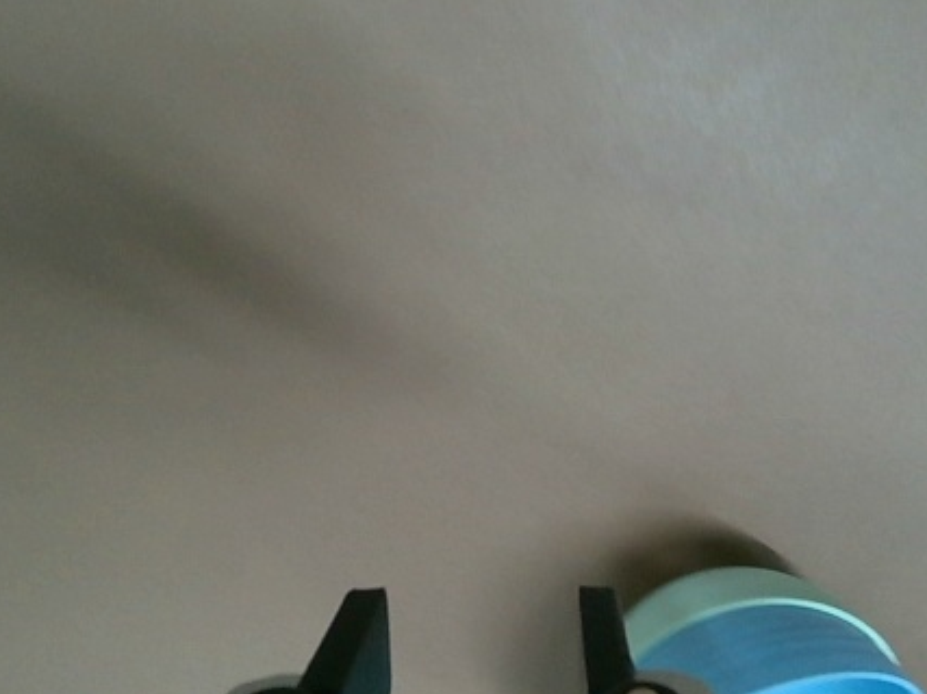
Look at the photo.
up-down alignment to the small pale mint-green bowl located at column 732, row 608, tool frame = 6.1 cm down.
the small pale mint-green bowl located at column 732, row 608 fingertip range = 18.2 cm.
